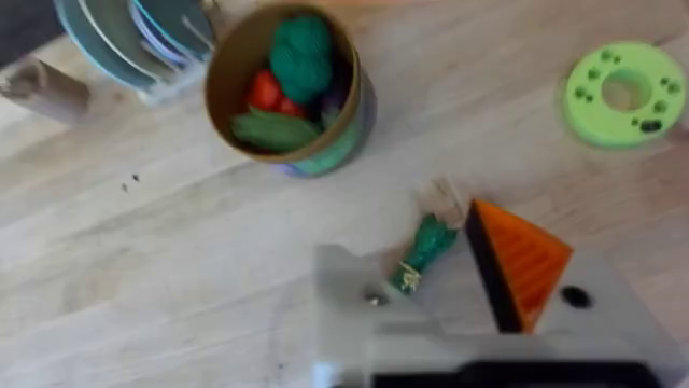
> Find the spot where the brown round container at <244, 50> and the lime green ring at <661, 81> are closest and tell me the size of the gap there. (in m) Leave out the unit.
0.166
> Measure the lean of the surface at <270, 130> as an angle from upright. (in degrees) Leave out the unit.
75
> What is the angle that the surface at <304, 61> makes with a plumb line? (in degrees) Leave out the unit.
64
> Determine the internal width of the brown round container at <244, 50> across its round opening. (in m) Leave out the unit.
0.134
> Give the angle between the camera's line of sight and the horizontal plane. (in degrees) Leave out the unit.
72
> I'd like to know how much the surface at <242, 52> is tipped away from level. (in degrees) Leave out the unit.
76
